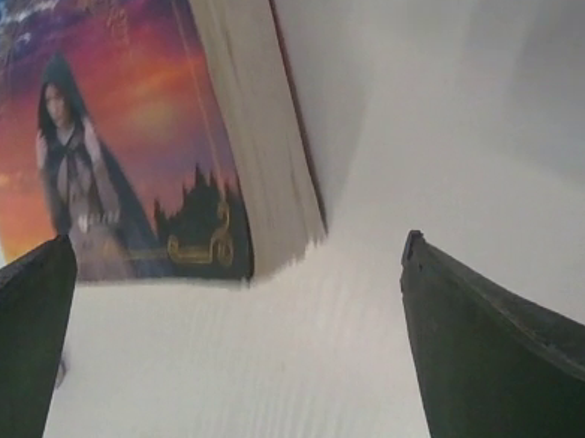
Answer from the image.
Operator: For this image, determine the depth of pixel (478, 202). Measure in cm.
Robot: approx. 17.8 cm
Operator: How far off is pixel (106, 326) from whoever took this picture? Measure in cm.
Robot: approx. 27.9 cm
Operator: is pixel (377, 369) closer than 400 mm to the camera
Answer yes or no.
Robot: yes
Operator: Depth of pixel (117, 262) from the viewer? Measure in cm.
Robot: approx. 22.1 cm
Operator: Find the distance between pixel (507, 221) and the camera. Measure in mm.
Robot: approx. 175 mm
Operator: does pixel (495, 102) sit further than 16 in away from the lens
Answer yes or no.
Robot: no
